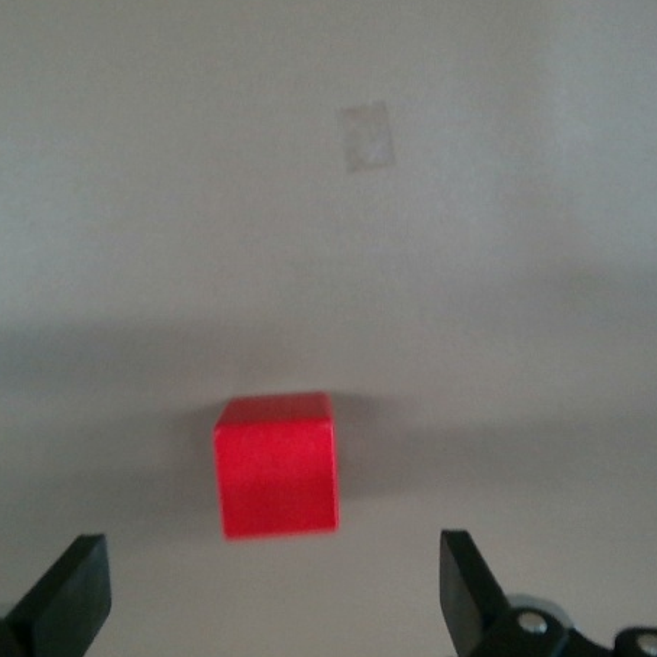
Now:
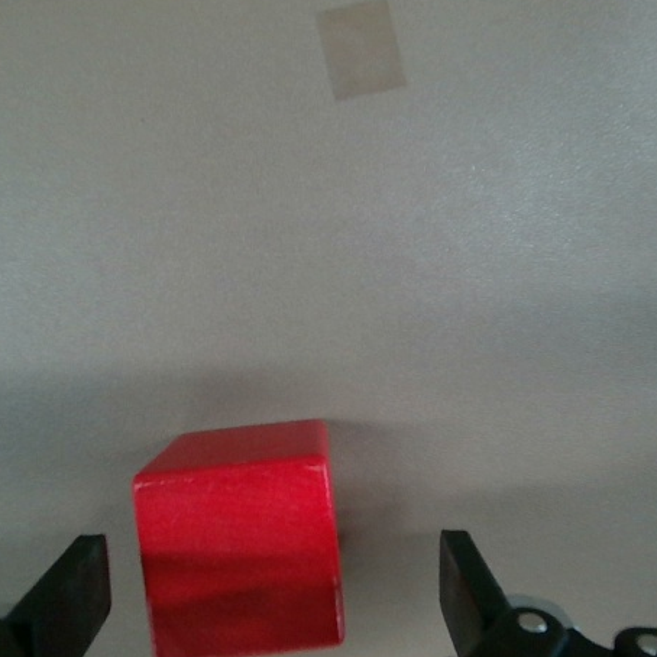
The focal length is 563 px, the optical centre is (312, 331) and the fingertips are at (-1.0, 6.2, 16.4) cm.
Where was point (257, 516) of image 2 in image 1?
[288, 454]
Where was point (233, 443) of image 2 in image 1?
[271, 407]
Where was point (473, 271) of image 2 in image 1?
[436, 295]
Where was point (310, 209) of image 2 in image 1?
[323, 246]
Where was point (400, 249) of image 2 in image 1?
[386, 277]
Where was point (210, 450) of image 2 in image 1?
[256, 411]
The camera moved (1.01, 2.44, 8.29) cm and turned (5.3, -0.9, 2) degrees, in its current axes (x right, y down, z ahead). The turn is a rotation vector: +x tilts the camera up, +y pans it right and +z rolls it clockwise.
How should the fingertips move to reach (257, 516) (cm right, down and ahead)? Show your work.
Match in image 1: (288, 454)
Lens distortion: small
Without the rotation = (288, 454) rotated by (-5.3, 0.9, -2) degrees = (302, 510)
Parallax in x = 302 - 257 = 45 px
Pixels from centre = 302 - 312 = -10 px
Depth = (focal length * move right - pixels from centre * move ahead) / parallax = (563 * 1.01 - (-10) * 8.29) / 45 = (568.63 - (-82.9)) / 45 = 651.53 / 45 = 14.5 cm
Right of the camera = (x - centre x) * depth / focal length = (257 - 312) * 14.5 / 563 = -1.4 cm
Down from the camera = (y - centre y) * depth / focal length = (516 - 331) * 14.5 / 563 = 4.8 cm
From the fingertips = (right, down, depth) - fingertips = (-1.4, 4.8, 14.5) - (-1.0, 6.2, 16.4) = (-0.4, -1.4, -1.9) cm
Between the fingers? maybe
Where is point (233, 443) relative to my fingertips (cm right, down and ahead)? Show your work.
Match in image 1: (271, 407)
Lens distortion: small
Without the rotation = (271, 407) rotated by (-5.3, 0.9, -2) degrees = (283, 462)
Parallax in x = 283 - 233 = 50 px
Pixels from centre = 283 - 312 = -29 px
Depth = (focal length * move right - pixels from centre * move ahead) / parallax = (563 * 1.01 - (-29) * 8.29) / 50 = (568.63 - (-240.41)) / 50 = 809.04 / 50 = 16.2 cm
Right of the camera = (x - centre x) * depth / focal length = (233 - 312) * 16.2 / 563 = -2.3 cm
Down from the camera = (y - centre y) * depth / focal length = (443 - 331) * 16.2 / 563 = 3.2 cm
From the fingertips = (right, down, depth) - fingertips = (-2.3, 3.2, 16.2) - (-1.0, 6.2, 16.4) = (-1.3, -3.0, -0.2) cm
Between the fingers? no
